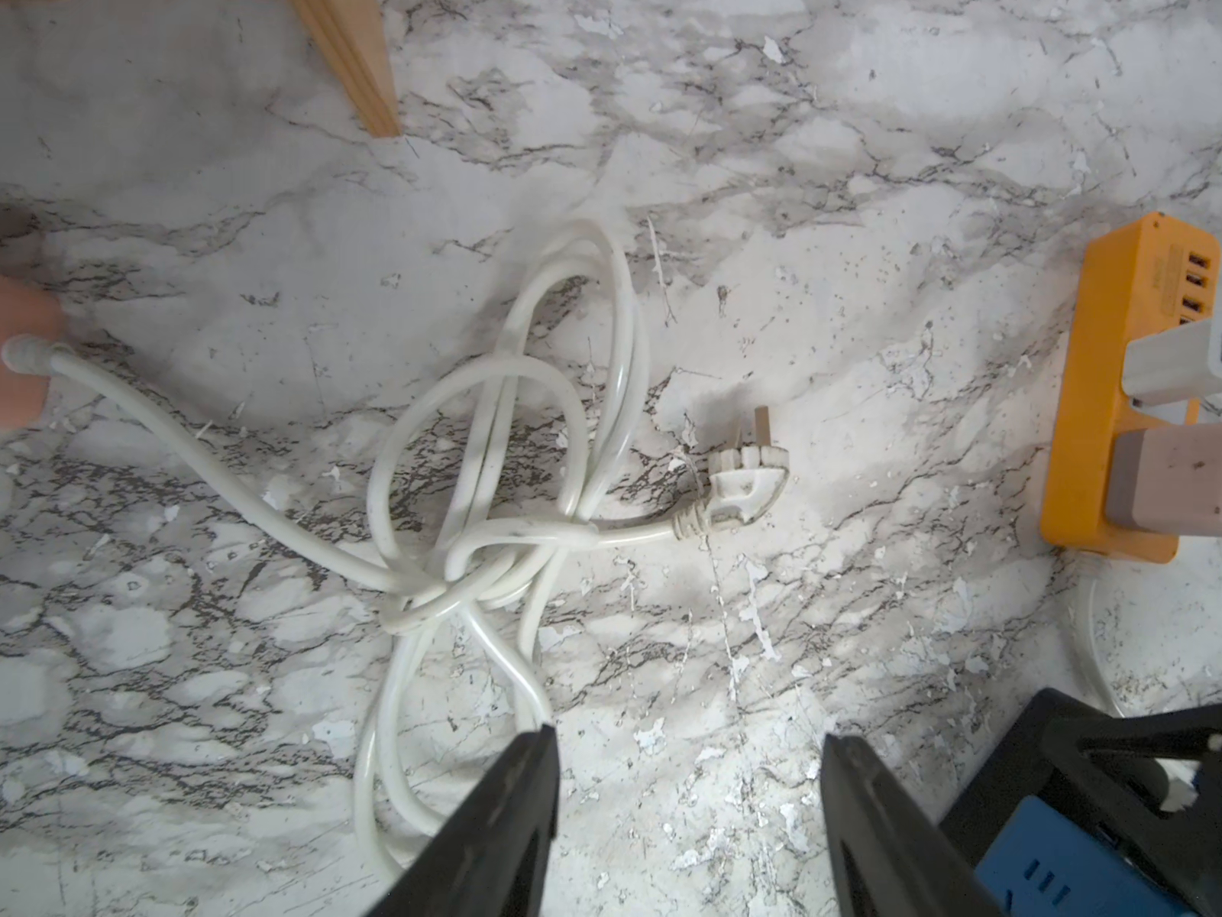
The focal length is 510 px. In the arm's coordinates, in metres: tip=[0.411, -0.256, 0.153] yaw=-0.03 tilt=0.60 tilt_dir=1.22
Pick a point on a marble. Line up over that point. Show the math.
Marble: pixel (875, 163)
Going straight down, the gripper lands at: (620, 622)
Gap right in the picture ≈ 0.127 m
Gap up in the picture ≈ 0.210 m
Picture right, in the arm's axes = (cos(yaw), sin(yaw)) = (cos(-0.03), sin(-0.03)) = (1.000, -0.030)
Picture up, in the arm's axes = (-sin(yaw), cos(yaw)) = (0.030, 1.000)
Move = gap right × picture right + gap up × picture up = 0.127 × (1.000, -0.030) + 0.210 × (0.030, 1.000) = (0.133, 0.206) m
Goal = tip + move = (0.411, -0.256) + (0.133, 0.206) = (0.544, -0.050) m
Length of the move = √(0.133² + 0.206²) = 0.245 m
Lined up before moving (within 0.02 m)? 0.245 ≥ 0.02, so no
